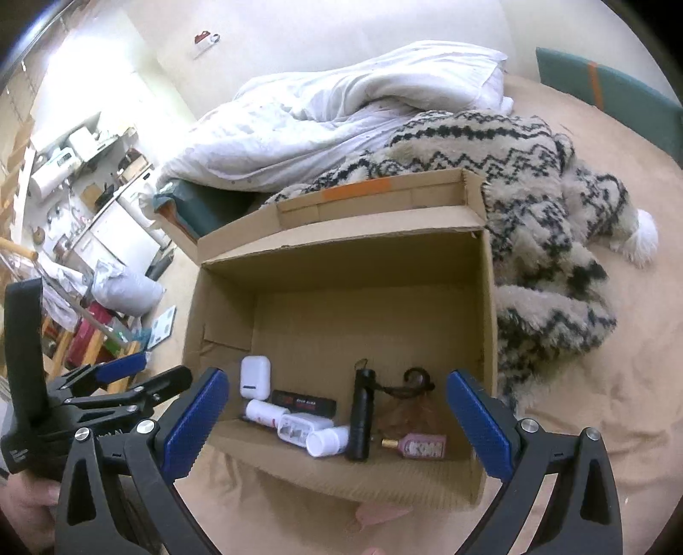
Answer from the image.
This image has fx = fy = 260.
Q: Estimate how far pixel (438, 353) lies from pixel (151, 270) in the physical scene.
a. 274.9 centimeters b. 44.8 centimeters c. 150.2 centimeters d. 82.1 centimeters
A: a
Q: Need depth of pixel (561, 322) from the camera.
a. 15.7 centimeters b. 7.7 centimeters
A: a
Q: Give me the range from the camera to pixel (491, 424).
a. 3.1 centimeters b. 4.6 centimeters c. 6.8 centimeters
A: c
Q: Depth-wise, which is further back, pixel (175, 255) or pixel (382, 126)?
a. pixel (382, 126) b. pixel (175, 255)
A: b
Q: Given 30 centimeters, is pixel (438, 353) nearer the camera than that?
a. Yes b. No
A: a
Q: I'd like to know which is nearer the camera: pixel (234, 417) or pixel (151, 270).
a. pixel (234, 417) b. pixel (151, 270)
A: a
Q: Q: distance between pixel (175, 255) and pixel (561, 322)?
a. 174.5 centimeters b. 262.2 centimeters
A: b
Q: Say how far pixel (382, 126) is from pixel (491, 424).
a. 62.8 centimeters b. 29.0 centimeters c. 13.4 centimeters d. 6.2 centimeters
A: a
